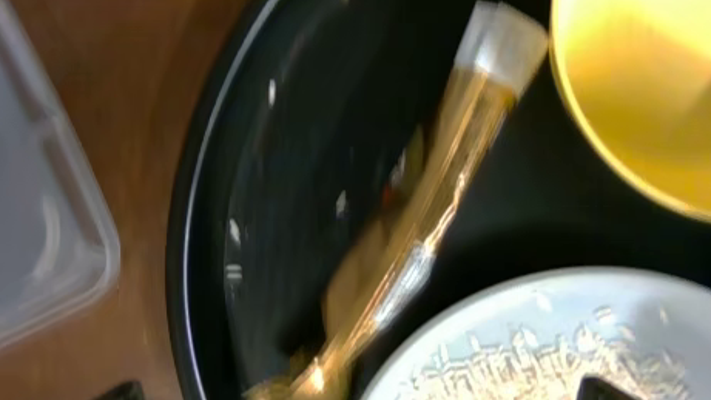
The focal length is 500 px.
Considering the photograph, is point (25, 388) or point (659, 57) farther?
point (25, 388)

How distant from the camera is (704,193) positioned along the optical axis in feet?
0.491

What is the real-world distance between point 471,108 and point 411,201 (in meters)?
0.035

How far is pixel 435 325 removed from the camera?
17.8 centimetres

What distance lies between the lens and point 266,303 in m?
0.205

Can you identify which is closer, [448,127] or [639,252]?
[448,127]

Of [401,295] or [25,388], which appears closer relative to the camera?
[401,295]

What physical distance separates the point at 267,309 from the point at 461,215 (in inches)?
3.45

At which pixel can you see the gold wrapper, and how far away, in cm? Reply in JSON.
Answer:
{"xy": [409, 243], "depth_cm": 16.2}

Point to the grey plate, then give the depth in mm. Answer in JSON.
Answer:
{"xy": [548, 366], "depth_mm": 189}

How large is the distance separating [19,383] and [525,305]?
22.8 cm

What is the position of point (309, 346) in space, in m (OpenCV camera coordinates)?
(-0.019, 0.061, 0.206)

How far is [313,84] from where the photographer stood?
0.632 feet

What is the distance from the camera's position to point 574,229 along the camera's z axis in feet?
0.619

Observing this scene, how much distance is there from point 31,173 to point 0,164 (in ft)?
0.046

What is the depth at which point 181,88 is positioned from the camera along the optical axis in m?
0.203

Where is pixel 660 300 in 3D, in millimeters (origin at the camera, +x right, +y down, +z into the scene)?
(112, 37, 178)

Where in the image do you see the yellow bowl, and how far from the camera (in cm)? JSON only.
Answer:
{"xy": [705, 74], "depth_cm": 17.2}

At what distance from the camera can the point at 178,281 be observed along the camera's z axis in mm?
192

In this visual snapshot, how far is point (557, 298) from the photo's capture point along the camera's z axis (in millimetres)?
187
